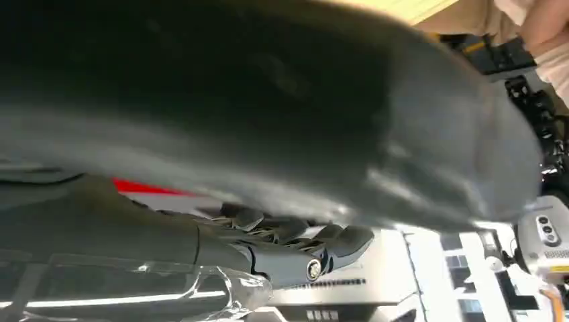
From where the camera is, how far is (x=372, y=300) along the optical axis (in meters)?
4.650

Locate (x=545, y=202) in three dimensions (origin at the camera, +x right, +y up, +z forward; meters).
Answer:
(1.181, -0.181, 1.301)

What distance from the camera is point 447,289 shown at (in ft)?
16.092

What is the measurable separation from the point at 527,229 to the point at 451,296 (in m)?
4.328

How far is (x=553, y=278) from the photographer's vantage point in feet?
4.182

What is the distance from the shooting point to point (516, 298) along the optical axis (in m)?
4.391

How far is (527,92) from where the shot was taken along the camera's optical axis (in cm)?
146.0

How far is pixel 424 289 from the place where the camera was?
509.7cm

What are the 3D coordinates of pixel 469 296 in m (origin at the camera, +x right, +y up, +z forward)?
(3.021, -2.187, 4.710)

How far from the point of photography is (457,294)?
4799 millimetres

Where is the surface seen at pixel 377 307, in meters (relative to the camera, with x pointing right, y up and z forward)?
(1.467, -2.300, 4.581)

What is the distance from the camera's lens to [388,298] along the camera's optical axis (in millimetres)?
4520

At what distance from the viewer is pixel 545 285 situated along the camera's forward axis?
1297 millimetres
